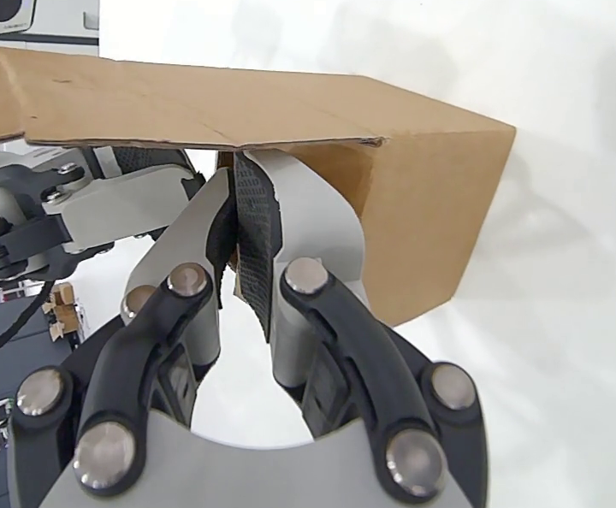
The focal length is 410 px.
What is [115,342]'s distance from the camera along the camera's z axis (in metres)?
0.076

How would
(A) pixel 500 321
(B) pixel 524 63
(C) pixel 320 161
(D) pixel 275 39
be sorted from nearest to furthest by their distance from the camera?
(C) pixel 320 161
(B) pixel 524 63
(A) pixel 500 321
(D) pixel 275 39

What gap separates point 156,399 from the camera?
0.072 metres

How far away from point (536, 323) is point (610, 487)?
5.8cm

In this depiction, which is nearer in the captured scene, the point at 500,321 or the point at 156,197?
the point at 156,197

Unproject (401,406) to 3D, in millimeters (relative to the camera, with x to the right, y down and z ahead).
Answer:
(13, 23, 67)

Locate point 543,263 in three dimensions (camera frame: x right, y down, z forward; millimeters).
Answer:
(84, 4, 157)

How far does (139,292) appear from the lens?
0.089 metres

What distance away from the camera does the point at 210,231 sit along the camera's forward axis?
103mm

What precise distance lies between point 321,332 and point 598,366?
0.404 feet

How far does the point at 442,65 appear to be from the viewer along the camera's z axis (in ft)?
0.544

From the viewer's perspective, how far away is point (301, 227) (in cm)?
9.0

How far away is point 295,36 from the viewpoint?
22.9cm

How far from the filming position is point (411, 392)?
0.226ft

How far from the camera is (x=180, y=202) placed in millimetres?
152

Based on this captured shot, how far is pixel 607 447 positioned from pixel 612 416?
1.2cm

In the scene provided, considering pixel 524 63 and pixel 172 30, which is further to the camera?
pixel 172 30

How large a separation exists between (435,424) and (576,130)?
0.381ft

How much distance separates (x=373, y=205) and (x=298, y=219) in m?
0.035

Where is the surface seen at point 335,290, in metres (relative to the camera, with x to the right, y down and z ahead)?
(0.004, 0.007, 0.081)

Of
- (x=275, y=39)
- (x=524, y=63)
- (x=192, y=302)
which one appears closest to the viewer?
(x=192, y=302)

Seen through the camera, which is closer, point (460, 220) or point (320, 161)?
point (320, 161)

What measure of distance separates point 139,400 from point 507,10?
0.166 m
